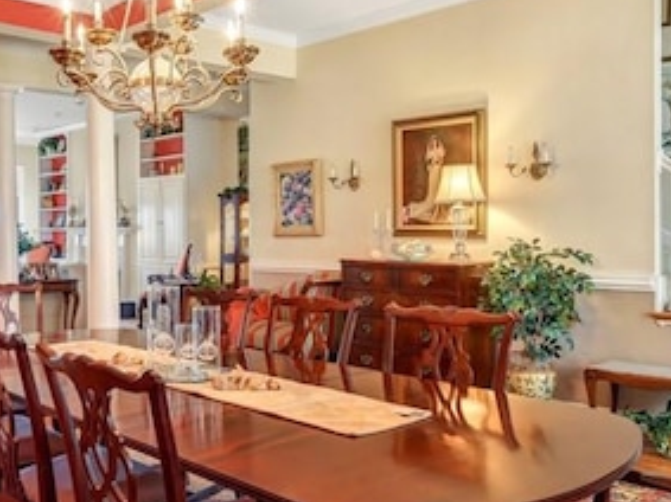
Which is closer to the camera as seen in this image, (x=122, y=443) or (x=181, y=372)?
(x=122, y=443)

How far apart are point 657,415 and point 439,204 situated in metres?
1.81

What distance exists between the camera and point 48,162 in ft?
38.1

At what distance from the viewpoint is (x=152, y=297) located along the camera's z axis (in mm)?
2600

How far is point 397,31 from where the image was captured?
18.6ft

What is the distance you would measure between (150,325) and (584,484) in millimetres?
1632

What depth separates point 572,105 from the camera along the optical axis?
15.8 ft

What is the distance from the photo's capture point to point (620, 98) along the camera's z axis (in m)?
4.62

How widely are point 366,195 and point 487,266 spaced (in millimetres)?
1400

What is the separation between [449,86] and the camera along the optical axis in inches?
212

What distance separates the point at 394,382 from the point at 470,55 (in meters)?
3.34

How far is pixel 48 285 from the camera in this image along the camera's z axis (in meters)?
3.64

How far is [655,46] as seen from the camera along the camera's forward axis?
177 inches

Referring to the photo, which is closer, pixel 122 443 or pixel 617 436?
pixel 122 443

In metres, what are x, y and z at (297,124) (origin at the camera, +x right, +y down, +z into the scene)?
(-0.36, -1.12, 6.48)

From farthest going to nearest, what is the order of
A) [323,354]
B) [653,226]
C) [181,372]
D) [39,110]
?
[39,110] → [653,226] → [323,354] → [181,372]

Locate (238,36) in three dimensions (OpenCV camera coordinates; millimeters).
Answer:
(-356, -769, 2596)

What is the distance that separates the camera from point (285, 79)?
6390mm

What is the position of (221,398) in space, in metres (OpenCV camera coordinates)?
(-0.34, 0.43, 2.15)

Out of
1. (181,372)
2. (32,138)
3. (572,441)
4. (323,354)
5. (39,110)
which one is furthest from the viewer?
(32,138)

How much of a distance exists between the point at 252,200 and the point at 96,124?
219 centimetres

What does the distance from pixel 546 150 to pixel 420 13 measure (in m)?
1.43
